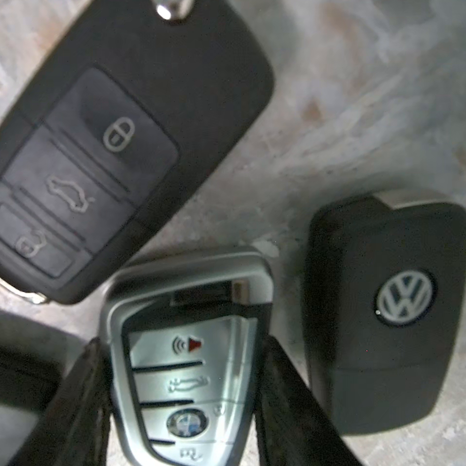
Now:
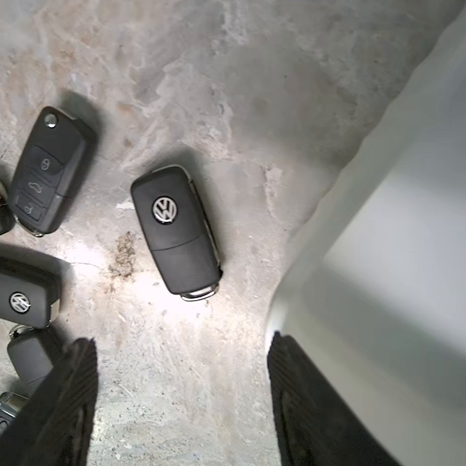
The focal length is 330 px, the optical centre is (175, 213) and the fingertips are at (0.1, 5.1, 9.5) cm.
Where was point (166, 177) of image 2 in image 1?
[436, 229]
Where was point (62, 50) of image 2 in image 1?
out of view
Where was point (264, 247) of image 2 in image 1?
out of view
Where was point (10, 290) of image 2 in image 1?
out of view
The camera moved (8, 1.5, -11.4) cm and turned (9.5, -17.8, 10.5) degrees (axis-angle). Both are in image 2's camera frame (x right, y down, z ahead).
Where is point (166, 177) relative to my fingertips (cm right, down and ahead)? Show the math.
Same point in image 1: (436, 229)
Lens distortion: small
Without the rotation = (436, 229) rotated by (-9.5, 17.8, -10.5) degrees = (676, 222)
Disparity in x = 676 - 166 = 510 px
Pixels from centre = 676 - 175 = 501 px
Depth = (focal length * move right - pixels from centre * move ahead) / disparity = (330 * 8 - 501 * (-11.4)) / 510 = (2640 - (-5711.4)) / 510 = 8351.4 / 510 = 16.4 cm
Right of the camera = (x - centre x) * depth / focal length = (166 - 175) * 16.4 / 330 = -0.4 cm
Down from the camera = (y - centre y) * depth / focal length = (177 - 213) * 16.4 / 330 = -1.8 cm
From the fingertips = (right, down, depth) - fingertips = (-0.4, -1.8, 16.4) - (0.1, 5.1, 9.5) = (-0.5, -6.9, 6.9) cm
Would closing now pinch that exact spot? no
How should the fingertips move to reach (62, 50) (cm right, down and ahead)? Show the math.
Same point in image 1: out of view, so can't triangulate
Depth ~ 18.0 cm
Right of the camera ~ -6.2 cm
Down from the camera ~ -8.3 cm
From the fingertips = (right, down, depth) - fingertips = (-6.2, -8.3, 18.0) - (0.1, 5.1, 9.5) = (-6.3, -13.4, 8.5) cm
Would closing now pinch that exact spot? no
